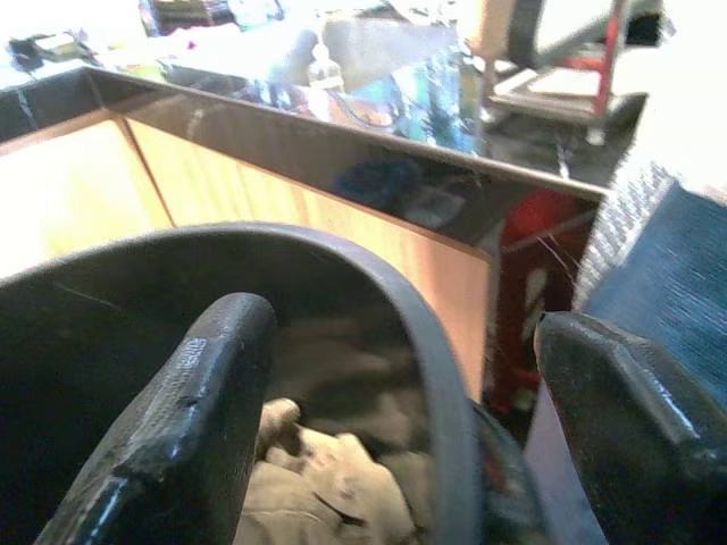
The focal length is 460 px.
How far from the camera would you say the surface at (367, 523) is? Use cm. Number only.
20.2
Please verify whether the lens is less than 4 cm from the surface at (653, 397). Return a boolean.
False
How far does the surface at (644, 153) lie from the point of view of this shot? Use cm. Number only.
22.6
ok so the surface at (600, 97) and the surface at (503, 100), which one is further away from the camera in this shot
surface at (503, 100)
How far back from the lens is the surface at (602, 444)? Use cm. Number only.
7.5
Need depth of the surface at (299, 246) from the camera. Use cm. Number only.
18.8
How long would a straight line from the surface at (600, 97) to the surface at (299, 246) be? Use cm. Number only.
31.1
